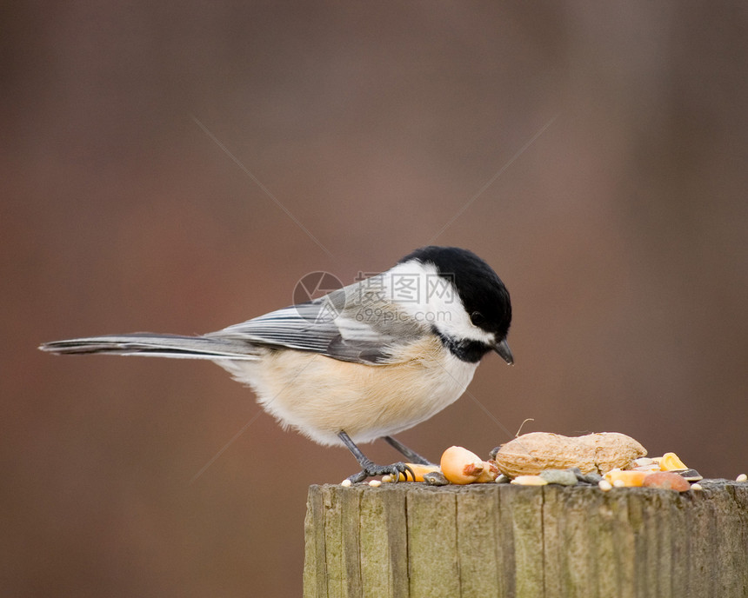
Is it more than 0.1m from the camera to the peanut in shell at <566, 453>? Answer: yes
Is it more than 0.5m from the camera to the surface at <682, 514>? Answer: no
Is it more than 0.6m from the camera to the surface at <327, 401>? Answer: no
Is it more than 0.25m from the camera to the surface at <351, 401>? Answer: yes
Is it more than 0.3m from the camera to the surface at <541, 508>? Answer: no
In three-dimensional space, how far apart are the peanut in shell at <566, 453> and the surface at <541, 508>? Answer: 0.037m
